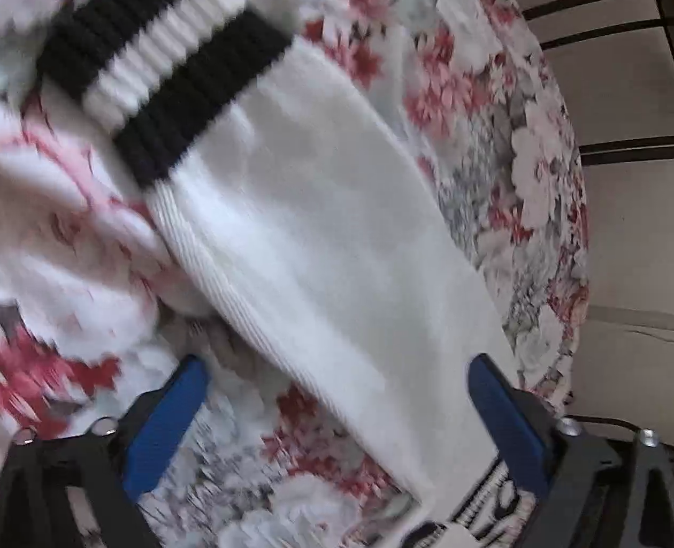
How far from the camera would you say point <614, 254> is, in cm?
50.9 cm
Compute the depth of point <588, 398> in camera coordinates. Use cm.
68.8 cm
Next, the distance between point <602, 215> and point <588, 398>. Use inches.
21.5 in
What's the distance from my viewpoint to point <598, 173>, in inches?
18.4 in
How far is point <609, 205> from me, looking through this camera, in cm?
47.7 cm
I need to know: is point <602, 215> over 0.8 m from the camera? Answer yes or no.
No
